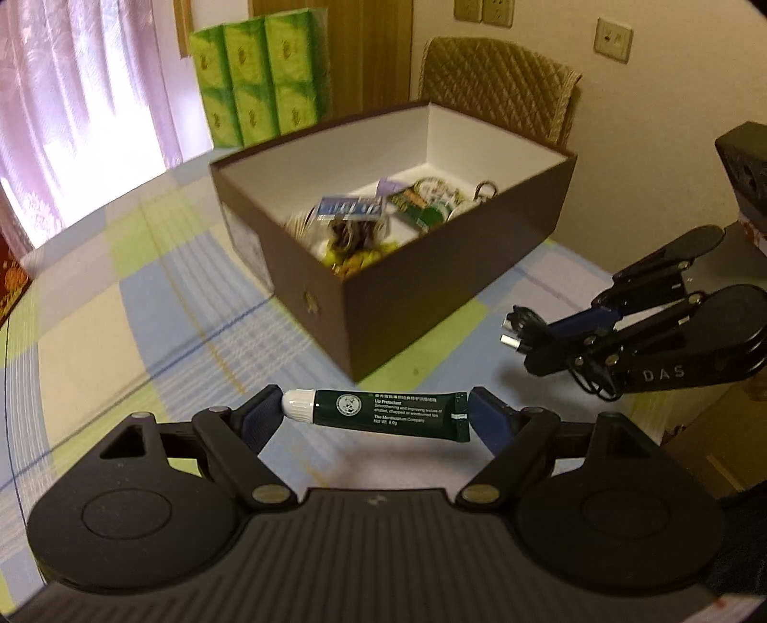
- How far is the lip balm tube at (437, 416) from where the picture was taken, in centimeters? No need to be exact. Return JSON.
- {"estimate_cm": 14}
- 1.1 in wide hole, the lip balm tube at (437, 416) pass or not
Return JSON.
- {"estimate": true}
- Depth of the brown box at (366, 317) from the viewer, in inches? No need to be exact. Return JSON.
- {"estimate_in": 9}
